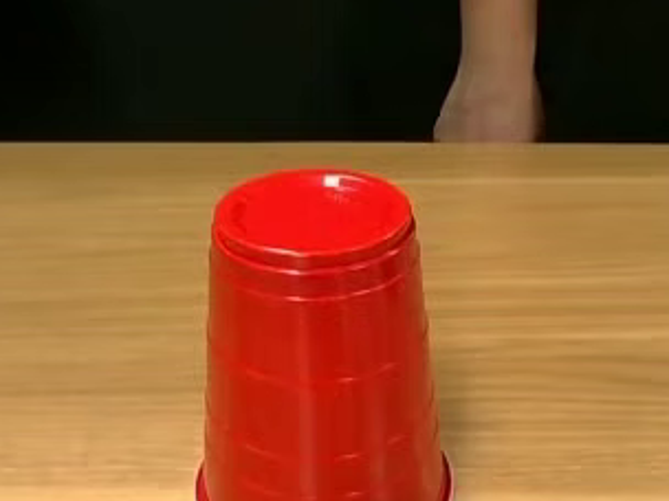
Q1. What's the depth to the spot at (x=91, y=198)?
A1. 548 millimeters

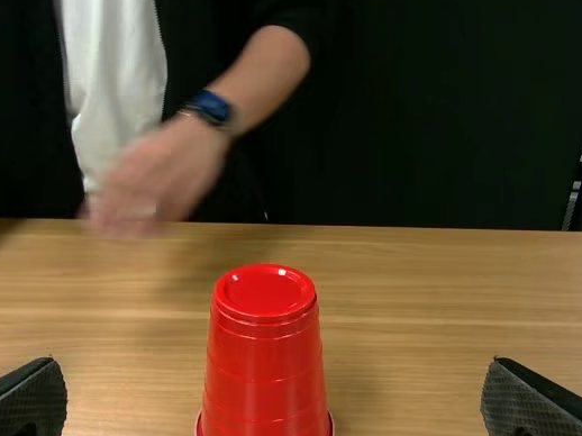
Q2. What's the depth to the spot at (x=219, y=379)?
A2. 259 millimeters

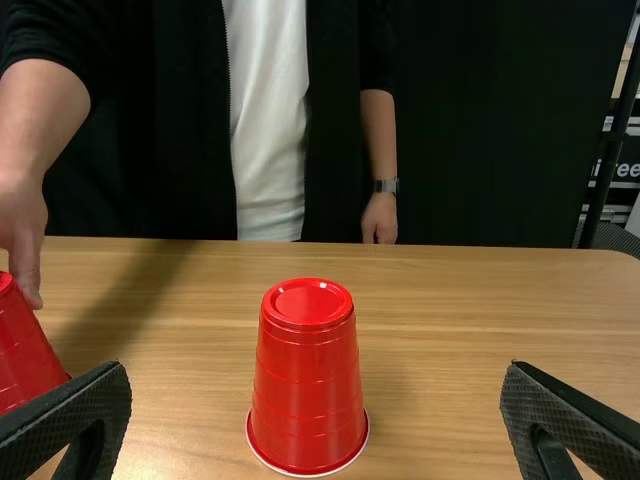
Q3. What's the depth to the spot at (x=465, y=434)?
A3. 298 millimeters

